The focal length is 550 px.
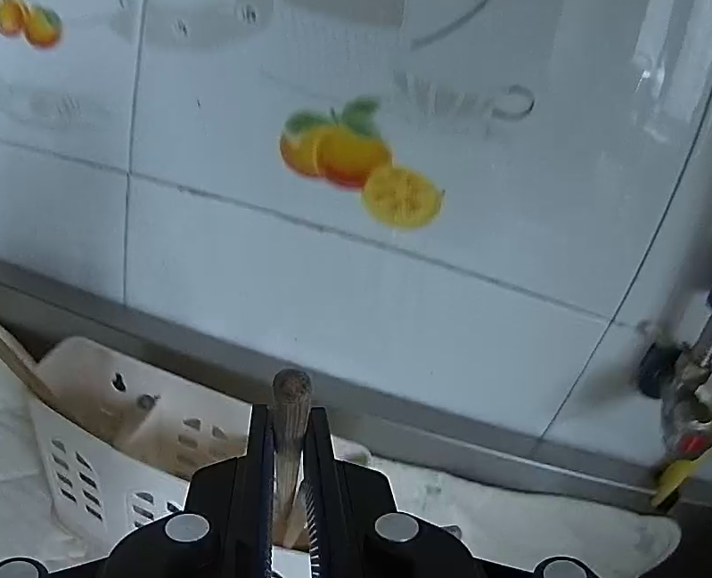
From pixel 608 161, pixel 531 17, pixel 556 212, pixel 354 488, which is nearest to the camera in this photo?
pixel 354 488

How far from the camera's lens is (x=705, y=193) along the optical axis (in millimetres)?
277

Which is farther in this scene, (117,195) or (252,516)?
(117,195)

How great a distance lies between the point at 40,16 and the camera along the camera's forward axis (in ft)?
0.93

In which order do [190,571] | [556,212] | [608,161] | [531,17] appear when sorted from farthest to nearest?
1. [556,212]
2. [608,161]
3. [531,17]
4. [190,571]

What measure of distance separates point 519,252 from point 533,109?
0.09 metres

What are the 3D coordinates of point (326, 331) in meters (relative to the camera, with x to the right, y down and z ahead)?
(-0.020, 0.029, 0.371)

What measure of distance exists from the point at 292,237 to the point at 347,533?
271 mm

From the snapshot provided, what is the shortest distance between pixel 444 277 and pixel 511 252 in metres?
0.04

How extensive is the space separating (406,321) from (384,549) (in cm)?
28.3

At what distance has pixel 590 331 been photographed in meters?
0.34

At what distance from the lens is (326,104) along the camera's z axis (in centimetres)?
29.4

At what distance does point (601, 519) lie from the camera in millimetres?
366

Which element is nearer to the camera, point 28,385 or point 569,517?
point 28,385

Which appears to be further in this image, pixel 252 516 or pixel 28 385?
pixel 28 385

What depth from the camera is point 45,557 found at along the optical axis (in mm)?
305

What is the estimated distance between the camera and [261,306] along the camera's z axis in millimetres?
371

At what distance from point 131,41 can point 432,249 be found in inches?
8.81

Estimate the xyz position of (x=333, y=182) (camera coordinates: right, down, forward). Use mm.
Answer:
(-12, -63, 318)

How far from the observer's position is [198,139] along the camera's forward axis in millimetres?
316

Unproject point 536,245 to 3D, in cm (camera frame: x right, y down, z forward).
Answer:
(10.8, -2.6, 31.5)

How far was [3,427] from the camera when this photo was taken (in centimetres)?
37.9

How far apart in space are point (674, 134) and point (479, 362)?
194mm
